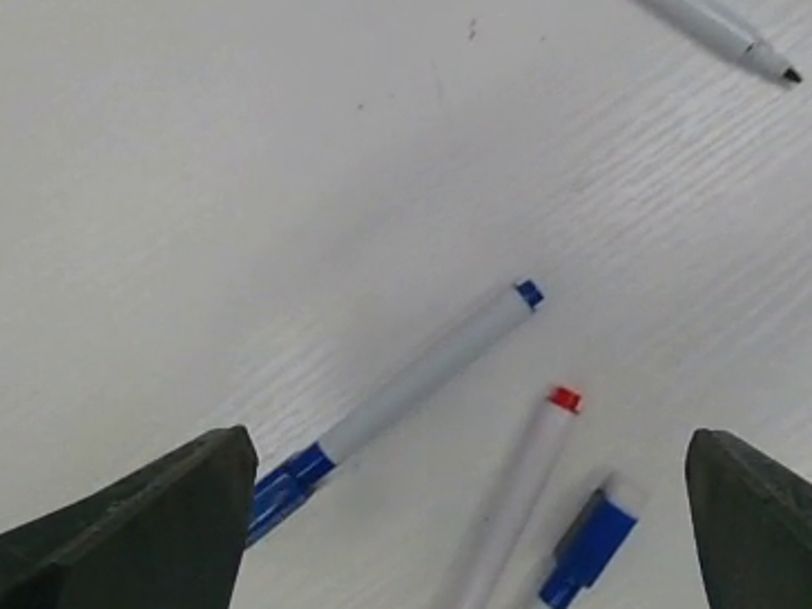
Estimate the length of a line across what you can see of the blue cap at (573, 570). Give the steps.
Physical size ≈ 3.3 cm
Endpoints: (549, 607), (616, 507)
Apparent size = √((616 − 549)² + (607 − 507)²) = 120 px
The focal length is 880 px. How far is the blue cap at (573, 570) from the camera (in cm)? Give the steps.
Distance from the camera = focal length × physical size / apparent size = 880 × 3.3 / 120 = 24.2 cm
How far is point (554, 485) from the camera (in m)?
0.239
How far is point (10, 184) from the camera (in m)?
0.233
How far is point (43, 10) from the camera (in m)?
0.230
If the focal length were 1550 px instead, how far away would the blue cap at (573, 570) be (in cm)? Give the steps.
Distance from the camera = focal length × physical size / apparent size = 1550 × 3.3 / 120 = 42.6 cm
